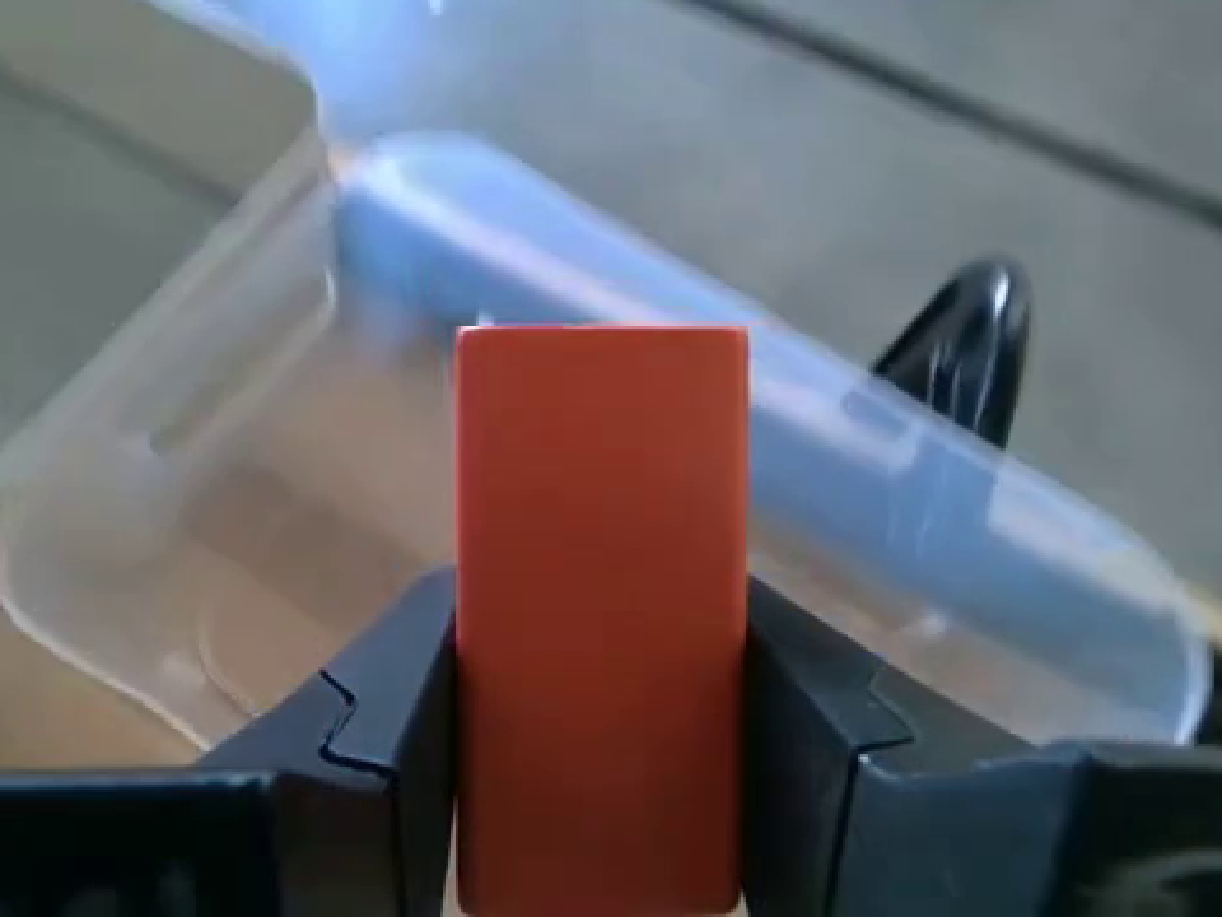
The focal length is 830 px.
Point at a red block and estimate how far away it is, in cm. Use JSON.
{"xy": [602, 599], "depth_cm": 8.2}
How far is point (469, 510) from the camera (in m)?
0.083
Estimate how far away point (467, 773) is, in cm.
8.2
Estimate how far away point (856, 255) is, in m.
1.171
